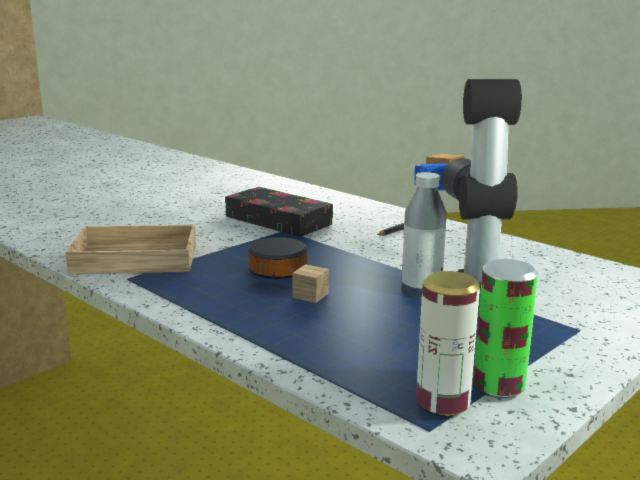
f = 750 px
- the bottle distance from lens (centimetres): 96.6
- true width of the block near (310, 283) (centimetres): 4.7
- the can near (276, 257)_width (centimetres): 8.2
- 3D dist the block near (310, 283) to the bottle near (423, 235) (centimetres): 15.8
